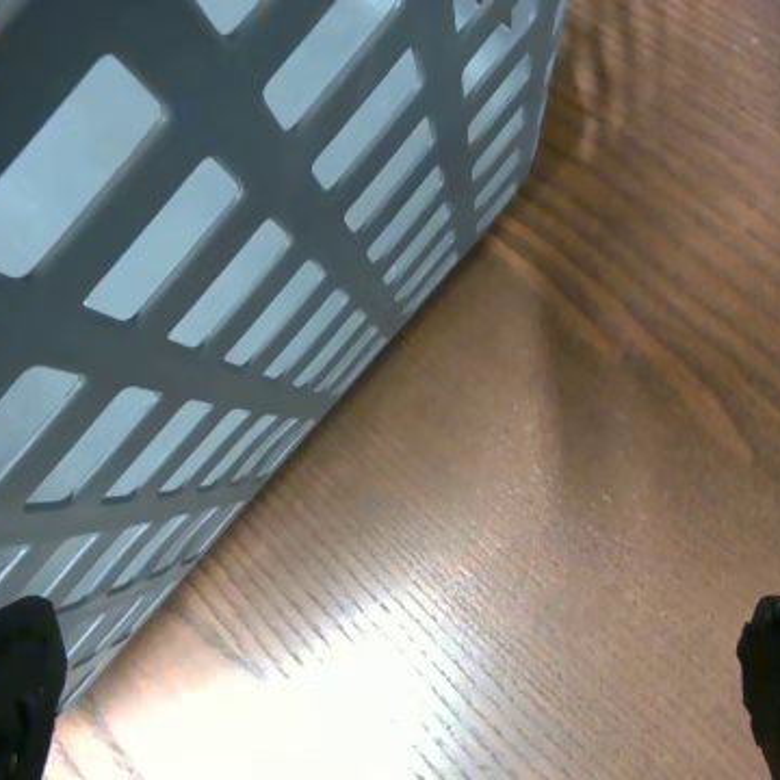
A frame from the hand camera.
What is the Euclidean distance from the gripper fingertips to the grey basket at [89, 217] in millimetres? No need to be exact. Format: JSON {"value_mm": 65}
